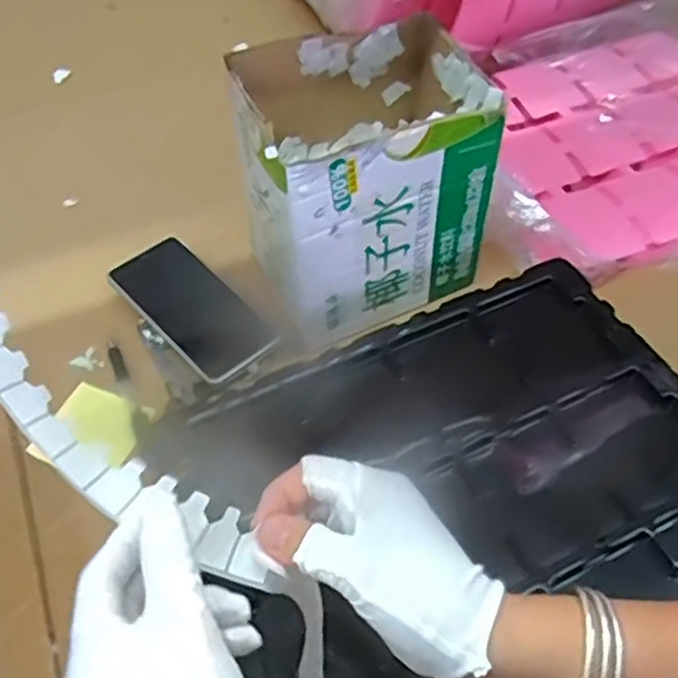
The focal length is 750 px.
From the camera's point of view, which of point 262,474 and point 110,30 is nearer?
point 262,474

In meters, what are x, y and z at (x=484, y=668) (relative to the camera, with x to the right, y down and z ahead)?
(0.062, 0.141, 0.321)

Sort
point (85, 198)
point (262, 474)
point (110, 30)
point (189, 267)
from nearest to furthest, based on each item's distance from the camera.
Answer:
1. point (262, 474)
2. point (189, 267)
3. point (85, 198)
4. point (110, 30)

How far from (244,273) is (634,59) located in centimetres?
53.8

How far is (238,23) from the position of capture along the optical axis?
1003 millimetres

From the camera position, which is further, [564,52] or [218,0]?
[218,0]

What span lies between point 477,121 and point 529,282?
150 mm

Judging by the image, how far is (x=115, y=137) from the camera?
889 mm

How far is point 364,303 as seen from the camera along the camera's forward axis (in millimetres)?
643

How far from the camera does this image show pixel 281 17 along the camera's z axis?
99.6 centimetres

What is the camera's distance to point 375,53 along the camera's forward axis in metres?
0.628

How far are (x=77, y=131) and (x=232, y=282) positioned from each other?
348mm

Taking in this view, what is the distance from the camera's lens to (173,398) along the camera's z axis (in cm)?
61.7

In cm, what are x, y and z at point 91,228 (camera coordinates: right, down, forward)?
(-27.2, -12.2, 81.8)

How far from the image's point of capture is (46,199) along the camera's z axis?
0.830 m

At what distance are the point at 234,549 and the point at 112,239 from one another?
1.772ft

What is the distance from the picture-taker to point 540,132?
31.58 inches

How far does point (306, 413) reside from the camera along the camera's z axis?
1.804ft

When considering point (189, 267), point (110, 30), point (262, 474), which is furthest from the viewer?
point (110, 30)

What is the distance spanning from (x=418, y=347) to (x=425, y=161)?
0.465 feet

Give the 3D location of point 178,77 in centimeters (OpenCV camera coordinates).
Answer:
(-20.4, -33.2, 94.1)

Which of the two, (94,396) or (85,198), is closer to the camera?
(94,396)

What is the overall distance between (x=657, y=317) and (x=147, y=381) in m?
0.464
